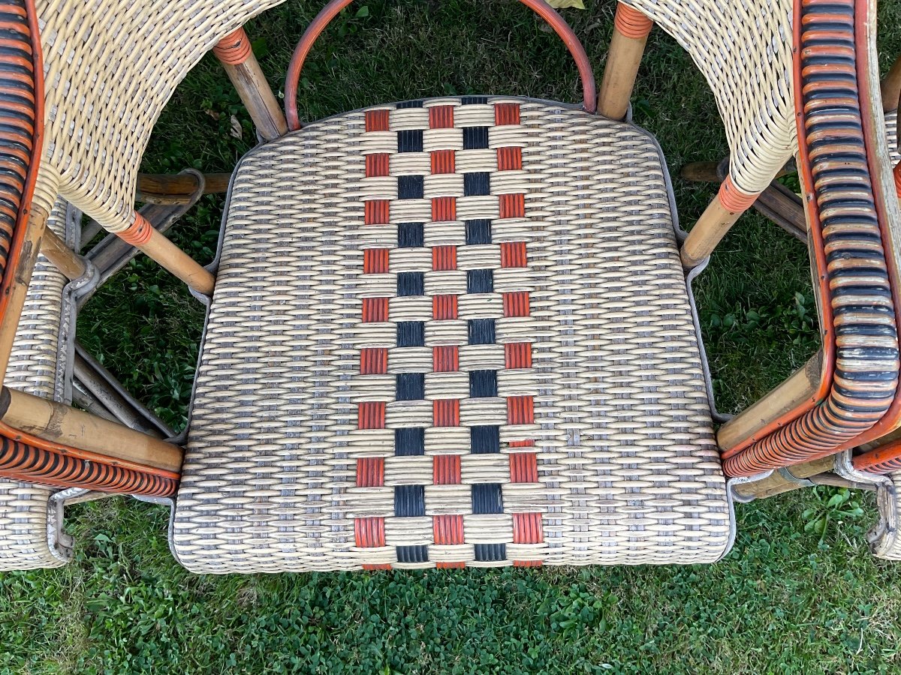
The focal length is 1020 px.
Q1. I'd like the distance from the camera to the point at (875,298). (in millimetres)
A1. Around 681 millimetres.

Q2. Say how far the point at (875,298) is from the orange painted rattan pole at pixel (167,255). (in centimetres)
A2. 60.6 centimetres or so.

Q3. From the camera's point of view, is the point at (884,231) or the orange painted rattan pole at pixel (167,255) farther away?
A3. Probably the orange painted rattan pole at pixel (167,255).

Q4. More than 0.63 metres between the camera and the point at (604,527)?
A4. Yes

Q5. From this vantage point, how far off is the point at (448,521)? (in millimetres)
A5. Maybe 917 millimetres.

